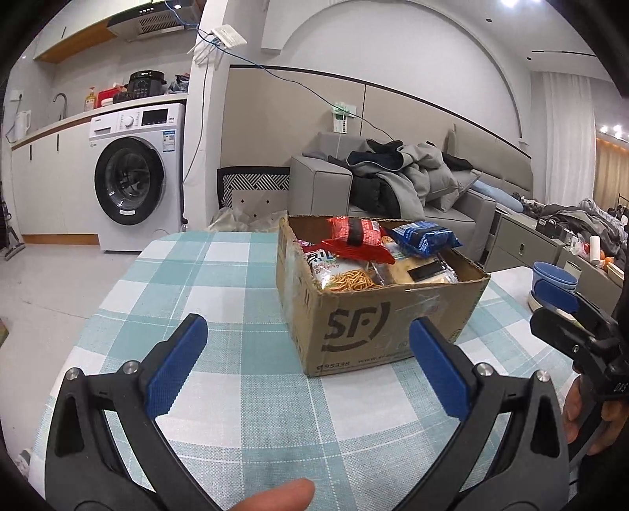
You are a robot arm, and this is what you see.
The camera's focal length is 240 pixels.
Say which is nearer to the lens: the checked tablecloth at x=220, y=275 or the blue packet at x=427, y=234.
the blue packet
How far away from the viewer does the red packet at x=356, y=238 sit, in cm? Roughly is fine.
21cm
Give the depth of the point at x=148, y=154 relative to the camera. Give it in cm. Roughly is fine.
95cm
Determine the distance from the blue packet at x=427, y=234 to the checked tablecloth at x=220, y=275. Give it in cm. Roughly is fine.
29cm
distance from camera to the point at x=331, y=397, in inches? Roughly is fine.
7in
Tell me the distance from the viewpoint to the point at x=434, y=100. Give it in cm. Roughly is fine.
168cm
